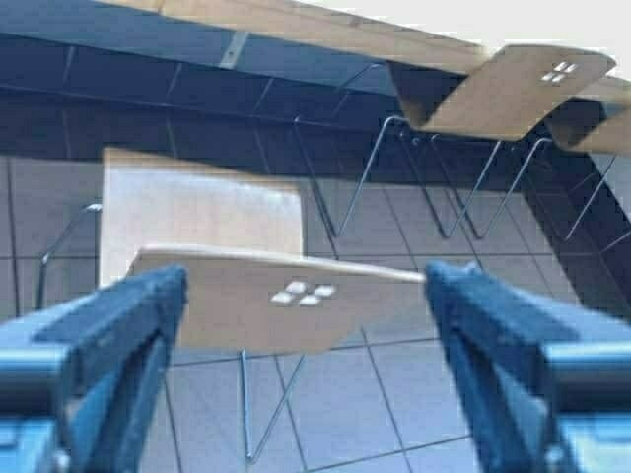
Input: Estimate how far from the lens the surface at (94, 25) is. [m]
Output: 1.49 metres
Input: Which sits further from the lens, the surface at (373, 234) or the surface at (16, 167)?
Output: The surface at (373, 234)
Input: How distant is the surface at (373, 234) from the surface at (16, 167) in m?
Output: 0.93 metres
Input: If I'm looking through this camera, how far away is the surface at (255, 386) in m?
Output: 1.43 metres
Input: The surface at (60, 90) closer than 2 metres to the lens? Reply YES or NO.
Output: YES
